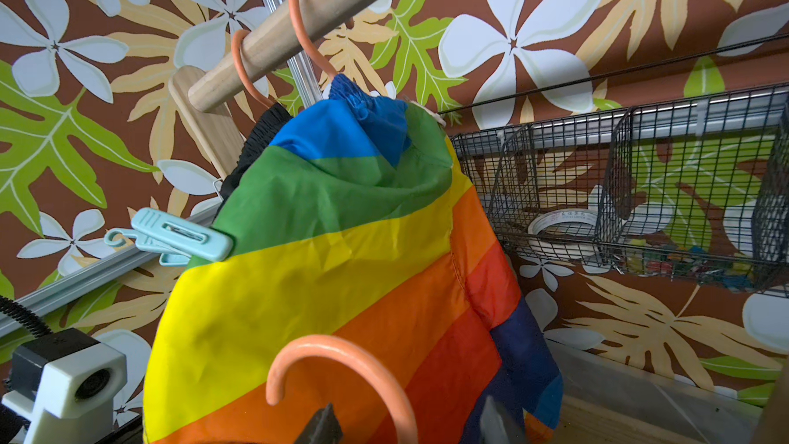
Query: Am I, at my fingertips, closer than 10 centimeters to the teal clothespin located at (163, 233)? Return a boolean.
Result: False
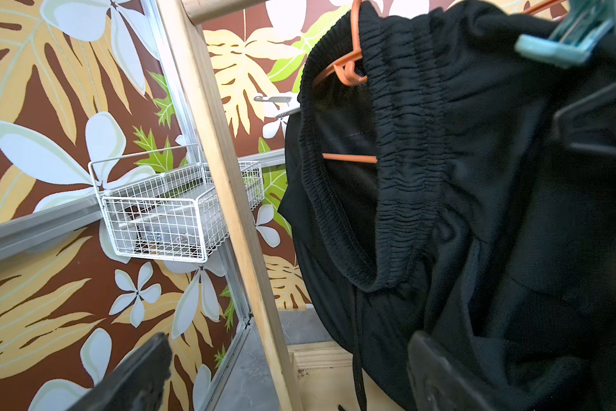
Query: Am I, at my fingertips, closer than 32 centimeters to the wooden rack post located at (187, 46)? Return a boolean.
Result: True
